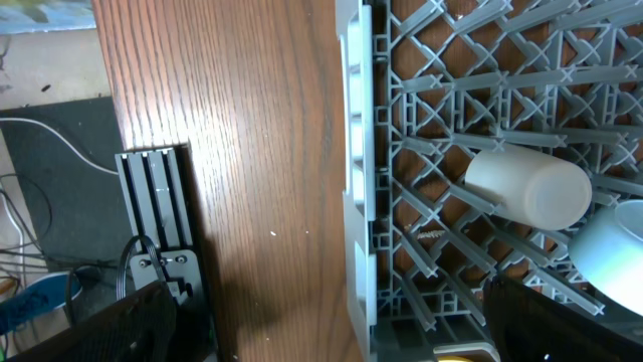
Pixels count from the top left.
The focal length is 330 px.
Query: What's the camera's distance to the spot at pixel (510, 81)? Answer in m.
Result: The spot at pixel (510, 81) sits about 0.32 m away.
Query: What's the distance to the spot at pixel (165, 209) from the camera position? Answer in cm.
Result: 33 cm.
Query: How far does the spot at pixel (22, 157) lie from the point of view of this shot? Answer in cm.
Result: Maybe 115 cm.
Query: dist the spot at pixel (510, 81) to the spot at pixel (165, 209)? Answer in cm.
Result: They're about 37 cm apart.
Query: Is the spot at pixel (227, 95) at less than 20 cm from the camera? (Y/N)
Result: N
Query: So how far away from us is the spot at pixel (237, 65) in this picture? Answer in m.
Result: The camera is 0.33 m from the spot at pixel (237, 65).
